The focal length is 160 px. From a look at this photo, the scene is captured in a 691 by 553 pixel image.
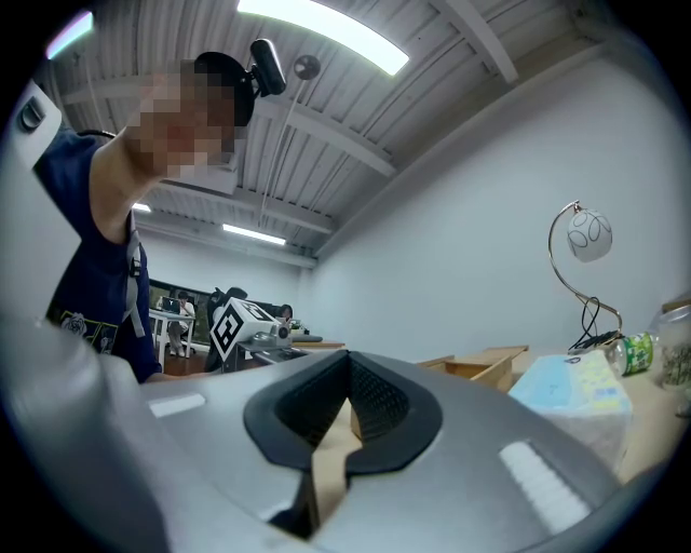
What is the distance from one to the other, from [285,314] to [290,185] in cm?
203.0

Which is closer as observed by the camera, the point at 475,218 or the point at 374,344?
the point at 475,218

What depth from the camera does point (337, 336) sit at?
2.53 metres

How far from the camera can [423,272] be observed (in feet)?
4.78

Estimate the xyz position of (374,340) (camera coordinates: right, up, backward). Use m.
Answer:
(0.304, -0.814, -1.849)

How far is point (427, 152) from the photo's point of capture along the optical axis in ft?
4.81

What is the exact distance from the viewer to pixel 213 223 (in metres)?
3.17

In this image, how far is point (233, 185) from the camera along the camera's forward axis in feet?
6.65

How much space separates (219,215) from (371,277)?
3.56 m

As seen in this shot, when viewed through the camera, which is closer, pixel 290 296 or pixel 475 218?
pixel 475 218

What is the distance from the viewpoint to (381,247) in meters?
2.02

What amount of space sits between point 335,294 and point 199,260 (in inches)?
135.98

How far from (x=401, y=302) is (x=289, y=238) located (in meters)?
3.23

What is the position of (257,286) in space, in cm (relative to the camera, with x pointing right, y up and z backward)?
(-226.2, -35.1, -373.2)

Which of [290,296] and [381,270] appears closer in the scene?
[381,270]

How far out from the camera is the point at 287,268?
13.769 feet

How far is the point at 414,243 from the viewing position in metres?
1.60

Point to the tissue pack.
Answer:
(572, 390)
